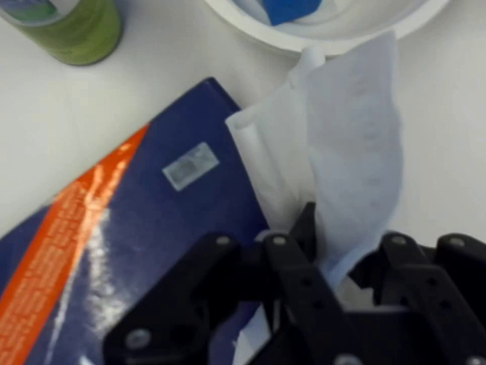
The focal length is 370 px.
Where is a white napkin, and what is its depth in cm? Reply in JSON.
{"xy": [316, 137], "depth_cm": 14.2}
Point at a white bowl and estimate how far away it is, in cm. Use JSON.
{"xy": [336, 29], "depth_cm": 22.8}
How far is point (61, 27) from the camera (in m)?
0.184
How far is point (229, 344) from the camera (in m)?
0.176
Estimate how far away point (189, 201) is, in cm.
18.4
